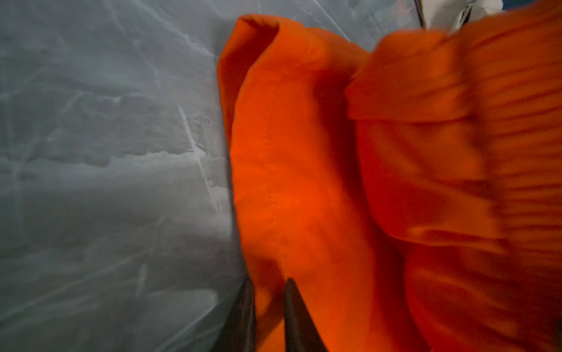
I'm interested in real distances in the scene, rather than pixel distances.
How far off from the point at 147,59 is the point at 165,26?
0.02 metres

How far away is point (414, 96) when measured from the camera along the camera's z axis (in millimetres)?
88

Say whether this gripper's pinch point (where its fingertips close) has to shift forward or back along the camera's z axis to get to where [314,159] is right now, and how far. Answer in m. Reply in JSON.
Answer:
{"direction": "forward", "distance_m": 0.019}

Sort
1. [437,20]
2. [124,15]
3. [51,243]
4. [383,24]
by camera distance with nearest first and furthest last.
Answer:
[51,243], [124,15], [383,24], [437,20]

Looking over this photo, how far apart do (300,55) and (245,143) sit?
0.05m

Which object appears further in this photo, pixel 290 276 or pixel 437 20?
pixel 437 20

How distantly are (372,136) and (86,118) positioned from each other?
129 mm

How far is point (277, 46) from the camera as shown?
0.09m

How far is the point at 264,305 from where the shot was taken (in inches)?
3.39

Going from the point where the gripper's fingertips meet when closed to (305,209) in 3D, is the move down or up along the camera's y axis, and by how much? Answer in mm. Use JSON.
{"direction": "up", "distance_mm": 35}

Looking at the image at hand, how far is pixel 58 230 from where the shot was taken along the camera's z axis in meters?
0.07

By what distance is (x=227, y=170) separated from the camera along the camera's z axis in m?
0.10

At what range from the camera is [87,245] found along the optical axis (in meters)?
0.07

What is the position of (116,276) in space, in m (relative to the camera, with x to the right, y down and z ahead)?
(-0.057, 0.034, 0.073)

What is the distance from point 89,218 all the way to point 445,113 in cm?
14.6

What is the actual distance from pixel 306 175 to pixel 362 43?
156 millimetres

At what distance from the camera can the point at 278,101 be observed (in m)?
0.11

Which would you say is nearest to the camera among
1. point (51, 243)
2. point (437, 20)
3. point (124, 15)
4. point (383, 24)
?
point (51, 243)

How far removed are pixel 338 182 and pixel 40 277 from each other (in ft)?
0.43

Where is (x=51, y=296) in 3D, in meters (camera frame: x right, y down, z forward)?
(-0.072, 0.036, 0.064)

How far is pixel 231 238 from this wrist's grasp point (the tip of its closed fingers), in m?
0.03

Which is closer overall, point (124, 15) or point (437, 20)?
point (124, 15)

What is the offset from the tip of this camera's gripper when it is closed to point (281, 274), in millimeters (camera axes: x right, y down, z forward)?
(6, -8, 0)

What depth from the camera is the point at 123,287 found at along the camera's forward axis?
7.4 cm

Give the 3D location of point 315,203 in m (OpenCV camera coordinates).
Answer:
(0.026, 0.014, 0.112)

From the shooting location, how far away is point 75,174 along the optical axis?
0.07 m
